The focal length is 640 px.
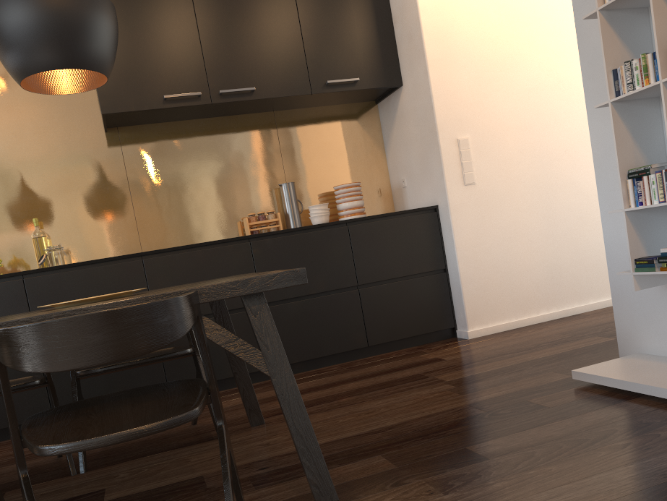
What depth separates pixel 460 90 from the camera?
416 cm

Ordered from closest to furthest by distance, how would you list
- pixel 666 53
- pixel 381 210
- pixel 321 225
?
1. pixel 666 53
2. pixel 321 225
3. pixel 381 210

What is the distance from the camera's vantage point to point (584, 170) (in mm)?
4420

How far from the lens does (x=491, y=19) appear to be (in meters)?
4.25

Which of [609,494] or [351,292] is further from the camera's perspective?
[351,292]

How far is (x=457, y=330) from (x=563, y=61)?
1.94 metres

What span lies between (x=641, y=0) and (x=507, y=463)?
1692mm

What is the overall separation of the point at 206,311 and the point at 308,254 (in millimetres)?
710

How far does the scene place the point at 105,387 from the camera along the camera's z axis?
3.55 metres

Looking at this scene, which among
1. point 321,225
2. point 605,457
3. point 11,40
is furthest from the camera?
point 321,225

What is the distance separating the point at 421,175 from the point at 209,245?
154 centimetres

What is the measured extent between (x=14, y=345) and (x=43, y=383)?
1411 millimetres

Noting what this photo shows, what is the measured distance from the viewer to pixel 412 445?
2165 mm

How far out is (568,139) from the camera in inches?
173

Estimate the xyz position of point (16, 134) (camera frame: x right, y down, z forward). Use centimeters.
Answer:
(-201, -73, 415)

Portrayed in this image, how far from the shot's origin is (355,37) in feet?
14.3

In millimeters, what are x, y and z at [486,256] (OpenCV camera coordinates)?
(997, 39, 4163)

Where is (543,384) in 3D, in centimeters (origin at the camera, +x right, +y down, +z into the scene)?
(89, 57, 267)

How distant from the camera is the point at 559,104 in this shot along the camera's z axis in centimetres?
438

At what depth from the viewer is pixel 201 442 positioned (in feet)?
8.78

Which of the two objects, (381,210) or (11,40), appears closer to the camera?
(11,40)

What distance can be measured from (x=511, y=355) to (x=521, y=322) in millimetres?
886

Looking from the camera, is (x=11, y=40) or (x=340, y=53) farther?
(x=340, y=53)
